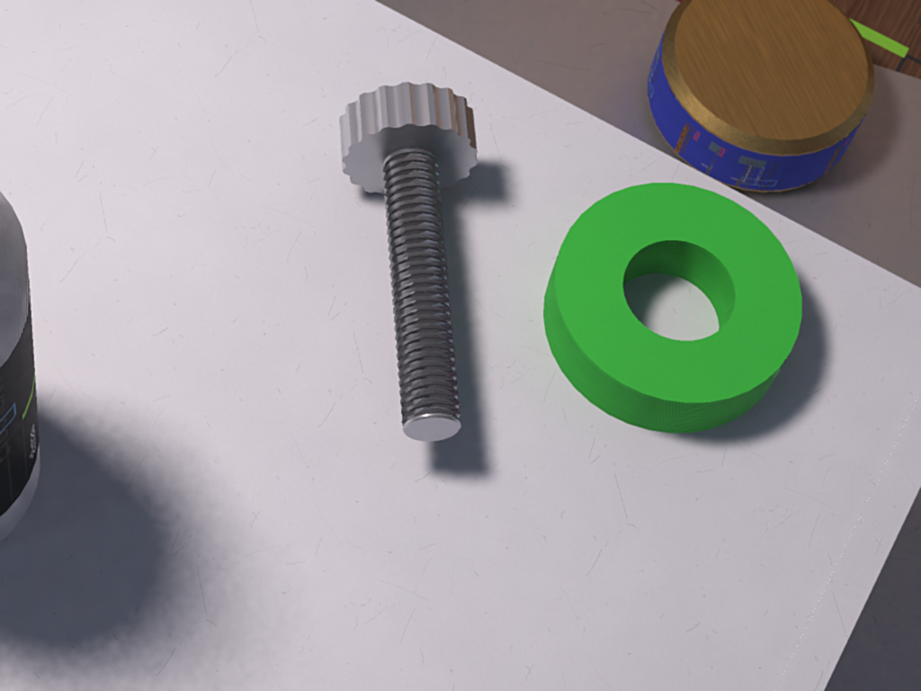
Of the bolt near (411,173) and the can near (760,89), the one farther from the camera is the can.
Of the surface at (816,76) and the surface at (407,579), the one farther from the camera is the surface at (816,76).
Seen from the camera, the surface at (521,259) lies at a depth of 63 centimeters.
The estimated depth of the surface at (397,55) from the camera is 65 centimeters.
